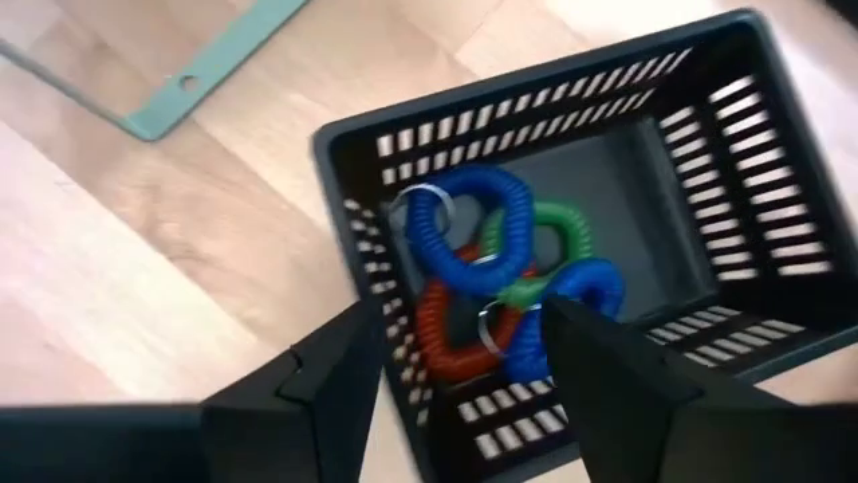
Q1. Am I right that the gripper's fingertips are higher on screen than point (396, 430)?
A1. yes

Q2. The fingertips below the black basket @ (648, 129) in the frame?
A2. yes

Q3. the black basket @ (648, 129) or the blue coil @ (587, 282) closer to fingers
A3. blue coil

